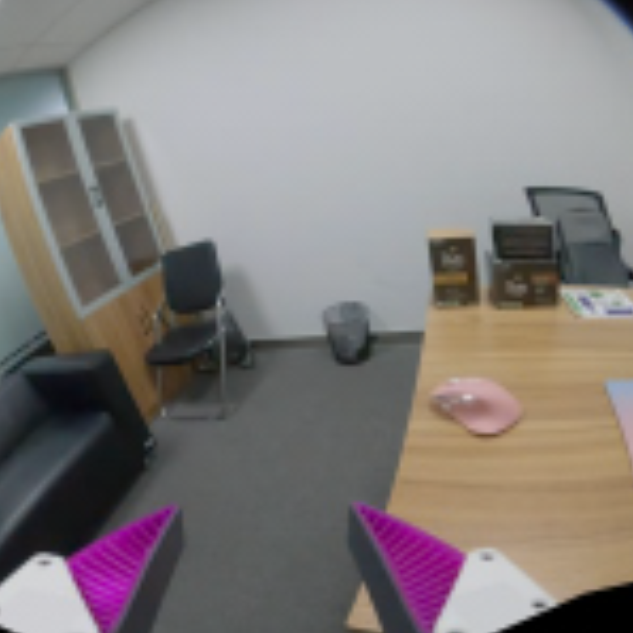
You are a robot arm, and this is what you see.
(1) Distance of the pink mouse @ (477, 405) from the lens?
Solution: Somewhere near 0.42m.
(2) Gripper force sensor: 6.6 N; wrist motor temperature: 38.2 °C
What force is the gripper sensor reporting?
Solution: The gripper force sensor reports 6.6 N.
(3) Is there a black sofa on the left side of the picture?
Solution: Yes, part of a black sofa is visible on the left.
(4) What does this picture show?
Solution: It shows an office with a wooden desk holding a pink mouse and some boxes, along with chairs, a black sofa, a waste bin and a tall cabinet, seen past a gripper's magenta fingers.
(5) What distance is there between the spot at (104, 155) and the pink mouse @ (477, 405)?
Solution: 2.23m
(6) Camera-to-wooden cabinet @ (78, 223) range?
Solution: Around 1.60m.
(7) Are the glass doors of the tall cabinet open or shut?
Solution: Shut
